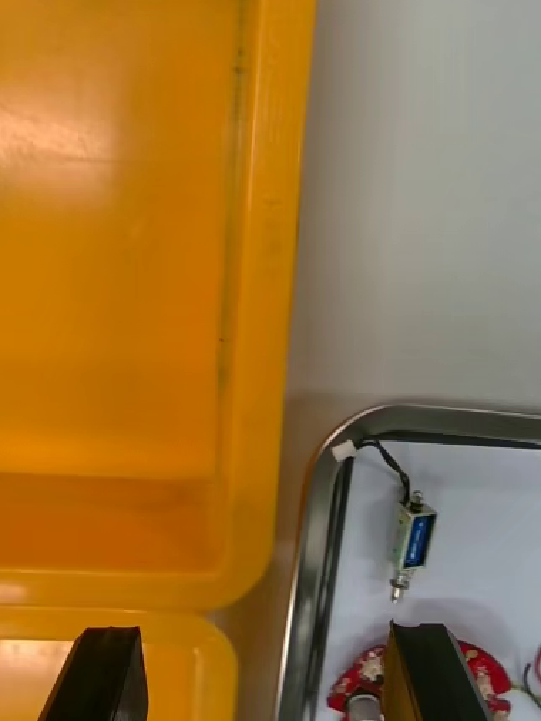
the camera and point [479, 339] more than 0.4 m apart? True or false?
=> False.
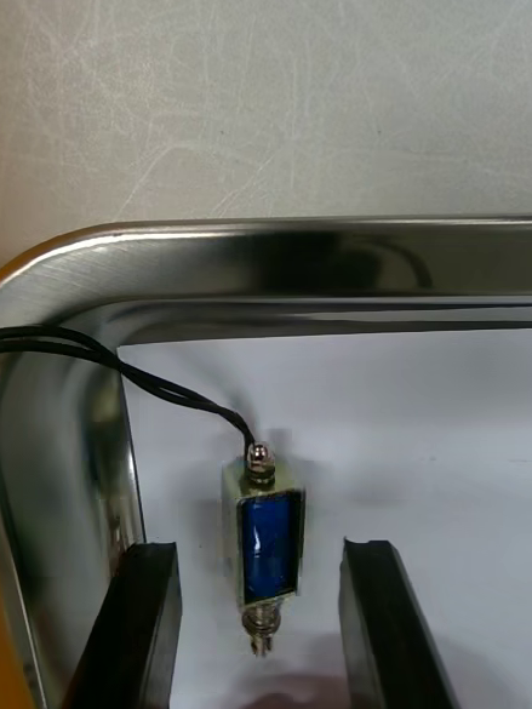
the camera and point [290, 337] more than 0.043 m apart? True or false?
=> True.
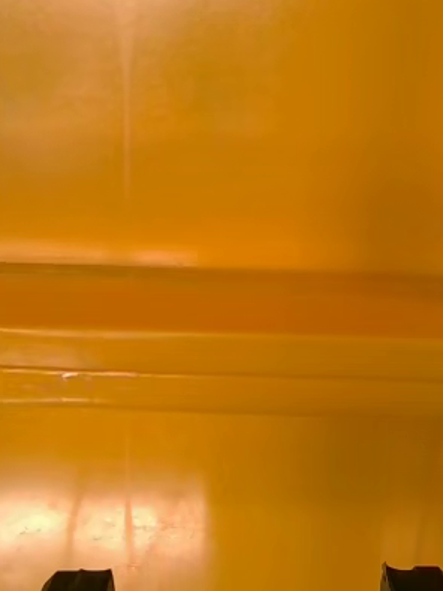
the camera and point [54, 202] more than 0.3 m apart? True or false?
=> False.
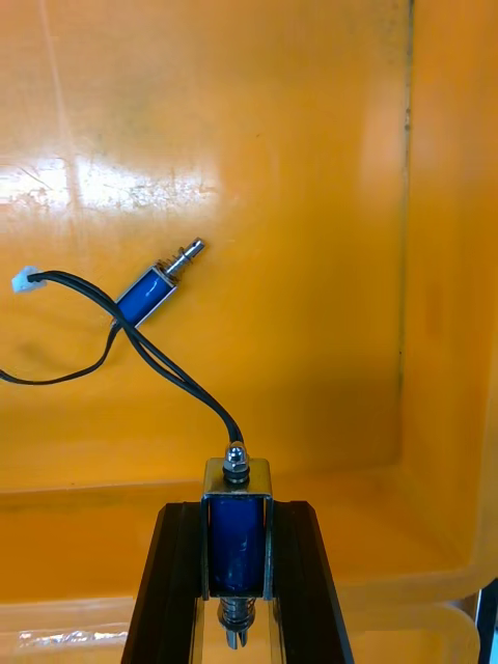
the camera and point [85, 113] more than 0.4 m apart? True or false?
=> False.
